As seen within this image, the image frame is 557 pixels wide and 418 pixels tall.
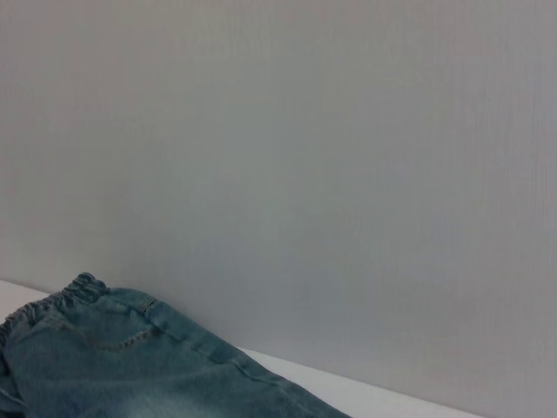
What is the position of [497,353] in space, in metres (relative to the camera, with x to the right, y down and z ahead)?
(0.158, 0.106, 0.394)

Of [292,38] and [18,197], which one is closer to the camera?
[292,38]

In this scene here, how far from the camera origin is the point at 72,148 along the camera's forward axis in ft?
1.748

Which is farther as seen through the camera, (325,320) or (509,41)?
(325,320)

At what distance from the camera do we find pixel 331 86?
38.4 centimetres

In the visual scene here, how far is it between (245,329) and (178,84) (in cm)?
23.3

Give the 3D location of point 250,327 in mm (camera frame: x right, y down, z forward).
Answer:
(-32, 111, 501)

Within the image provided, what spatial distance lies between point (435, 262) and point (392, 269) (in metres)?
0.034

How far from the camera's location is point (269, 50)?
0.397 metres

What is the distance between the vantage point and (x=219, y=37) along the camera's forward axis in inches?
16.24

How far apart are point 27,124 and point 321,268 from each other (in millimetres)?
345

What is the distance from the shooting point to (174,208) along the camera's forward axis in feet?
1.627

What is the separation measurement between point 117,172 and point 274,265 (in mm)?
183

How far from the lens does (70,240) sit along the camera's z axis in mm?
581

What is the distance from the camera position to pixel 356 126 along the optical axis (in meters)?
0.385

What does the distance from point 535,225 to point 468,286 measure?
6.5cm

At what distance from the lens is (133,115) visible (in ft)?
1.581

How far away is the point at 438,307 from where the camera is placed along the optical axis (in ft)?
1.323

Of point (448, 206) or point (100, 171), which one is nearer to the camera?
point (448, 206)

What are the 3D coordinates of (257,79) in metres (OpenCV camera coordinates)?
(-0.021, -0.102, 0.410)

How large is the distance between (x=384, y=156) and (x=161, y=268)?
26.5cm
